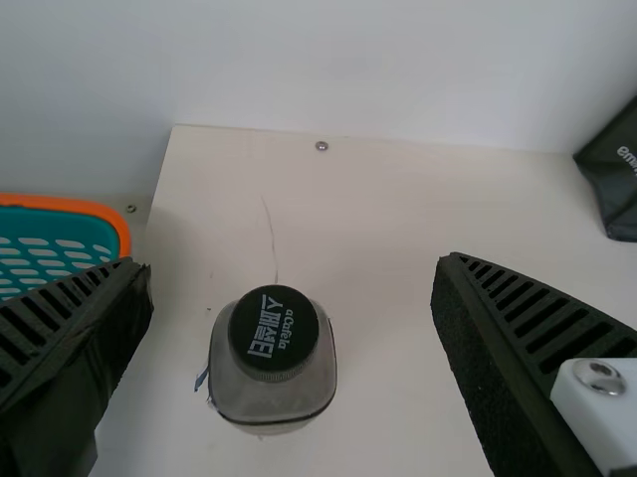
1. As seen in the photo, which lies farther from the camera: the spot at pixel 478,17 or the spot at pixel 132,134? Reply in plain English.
Looking at the spot at pixel 478,17 and the spot at pixel 132,134, the one further back is the spot at pixel 132,134.
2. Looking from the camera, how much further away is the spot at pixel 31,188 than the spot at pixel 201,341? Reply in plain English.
The spot at pixel 31,188 sits deeper in the scene than the spot at pixel 201,341, by 8.3 in.
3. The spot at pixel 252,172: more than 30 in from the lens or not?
Nope
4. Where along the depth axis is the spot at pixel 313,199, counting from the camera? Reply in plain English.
From the viewpoint of this photo, the spot at pixel 313,199 is 16.1 in away.
